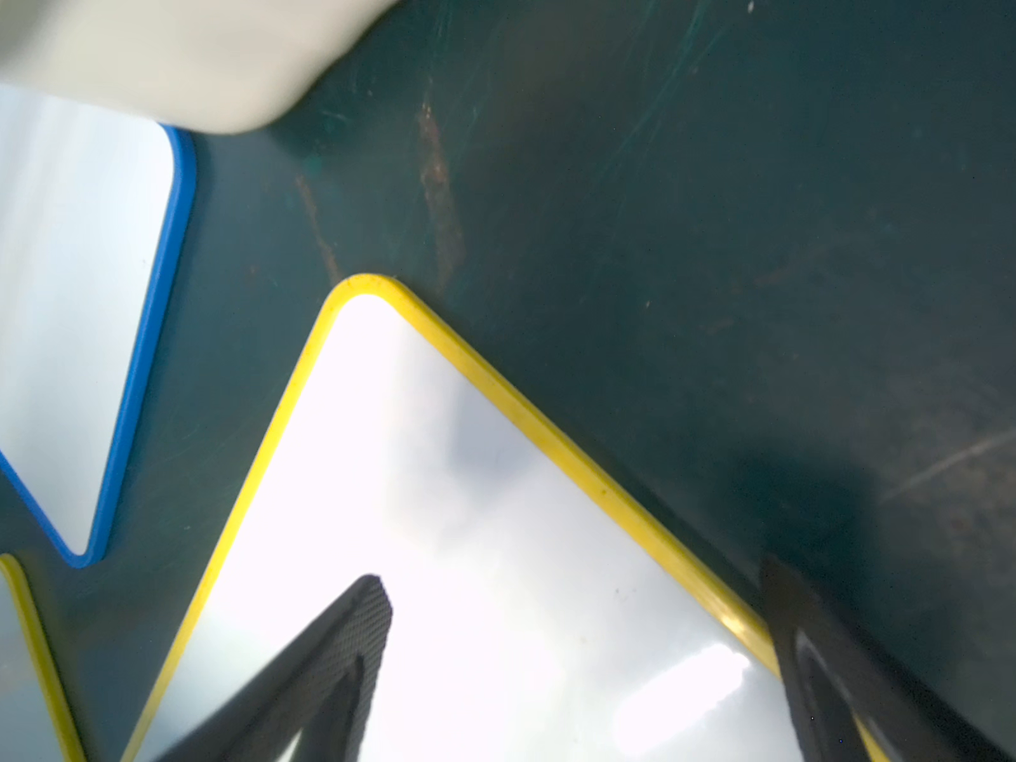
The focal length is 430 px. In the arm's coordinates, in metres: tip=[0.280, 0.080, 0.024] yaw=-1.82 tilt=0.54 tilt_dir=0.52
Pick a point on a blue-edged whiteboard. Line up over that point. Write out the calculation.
Blue-edged whiteboard: at (72, 176)
Where the gripper would land: (595, 561)
Offset right in the picture ≈ -0.255 m
Offset up in the picture ≈ 0.120 m
Picture right, in the arm's axes = (cos(yaw), sin(yaw)) = (cos(-1.82), sin(-1.82)) = (-0.247, -0.969)
Picture up, in the arm's axes = (-sin(yaw), cos(yaw)) = (0.969, -0.247)
Move = offset right × picture right + offset up × picture up = -0.255 × (-0.247, -0.969) + 0.120 × (0.969, -0.247) = (0.179, 0.217) m
New position = tip + move = (0.280, 0.080) + (0.179, 0.217) = (0.459, 0.297) m
Length of the move = √(0.179² + 0.217²) = 0.281 m
Already lined up (within 0.02 m)? 0.281 ≥ 0.02, so no
